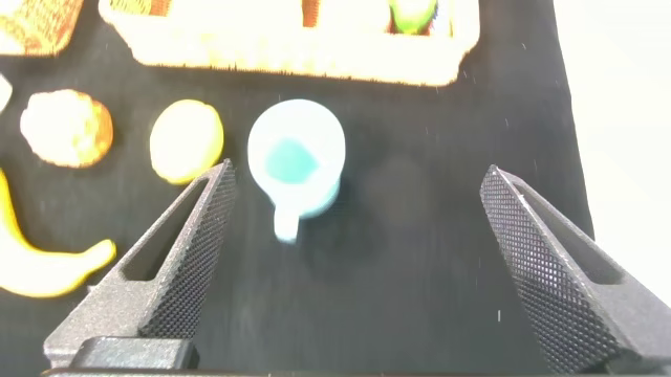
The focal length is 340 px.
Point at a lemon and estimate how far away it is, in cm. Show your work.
Position in the image: (186, 140)
Edges: (149, 142), (223, 142)
Size in pixels = 223 - 149 = 74 px
Real size ≈ 7.0 cm
Distance from the camera = focal length × real size / size in pixels = 340 × 7.0 / 74 = 32.2 cm
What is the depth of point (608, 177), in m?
0.372
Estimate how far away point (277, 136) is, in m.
0.292
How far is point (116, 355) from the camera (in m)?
0.062
